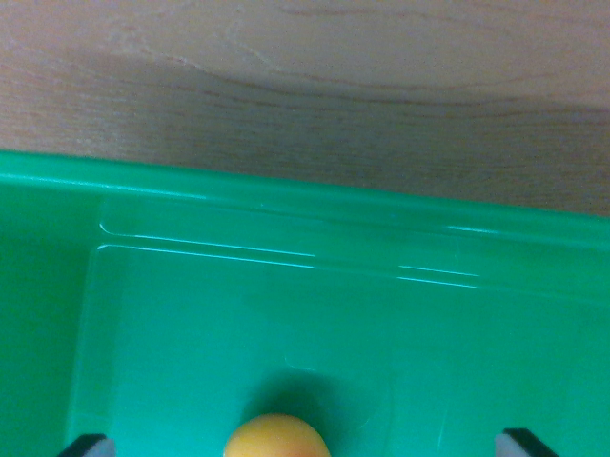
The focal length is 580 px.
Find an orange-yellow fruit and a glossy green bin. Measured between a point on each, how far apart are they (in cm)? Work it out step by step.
Orange-yellow fruit: pixel (272, 435), depth ≈ 28.7 cm
Glossy green bin: pixel (181, 304), depth ≈ 33.0 cm
Difference across the image ≈ 8.0 cm
Depth difference = 33.0 − 28.7 = 4.3 cm
Distance = √(difference across the image² + depth difference²) = √(8.0² + 4.3²) = 9.1 cm
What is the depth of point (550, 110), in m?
0.333
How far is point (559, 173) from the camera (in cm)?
33.3
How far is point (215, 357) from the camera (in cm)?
32.9
